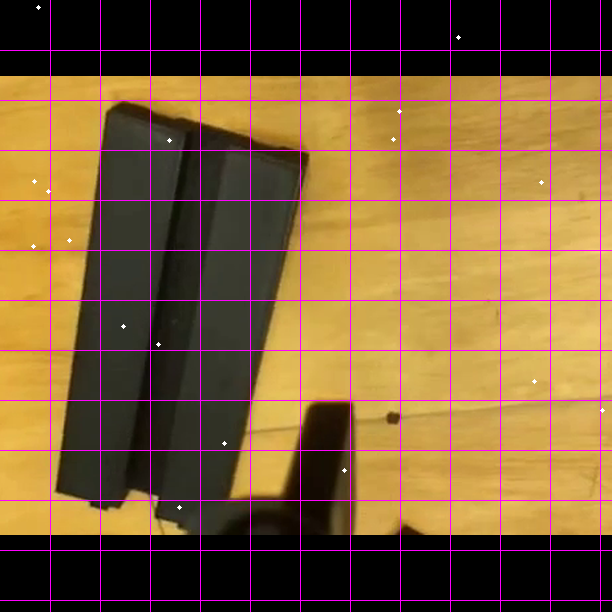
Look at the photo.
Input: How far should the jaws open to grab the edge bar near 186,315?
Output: 6.4 centimetres
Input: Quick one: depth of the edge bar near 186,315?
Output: 33.6 centimetres
